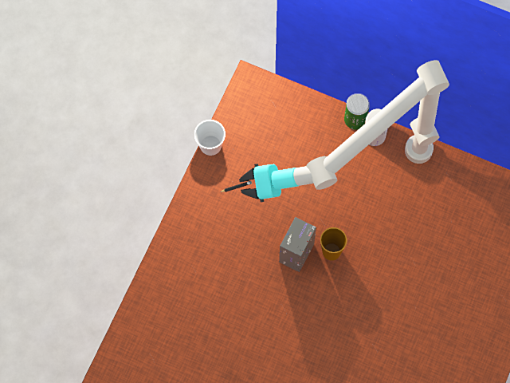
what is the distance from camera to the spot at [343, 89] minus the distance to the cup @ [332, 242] Just about 0.84 meters.
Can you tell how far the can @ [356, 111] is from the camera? The camera is 3.91 meters from the can @ [356, 111].
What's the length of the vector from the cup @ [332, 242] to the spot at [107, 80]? ~1.50 meters
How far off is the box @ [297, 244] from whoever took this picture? Estimated at 3.74 meters.
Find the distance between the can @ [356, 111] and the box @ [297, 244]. I'd say 0.44 meters.
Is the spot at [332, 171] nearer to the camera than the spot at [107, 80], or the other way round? The spot at [332, 171].
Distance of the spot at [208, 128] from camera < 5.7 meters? yes
